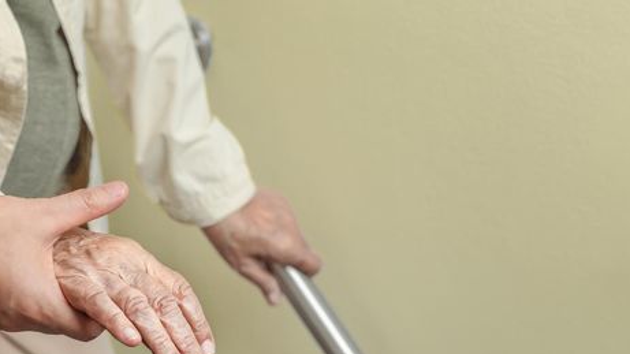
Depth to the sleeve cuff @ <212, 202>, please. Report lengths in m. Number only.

1.87

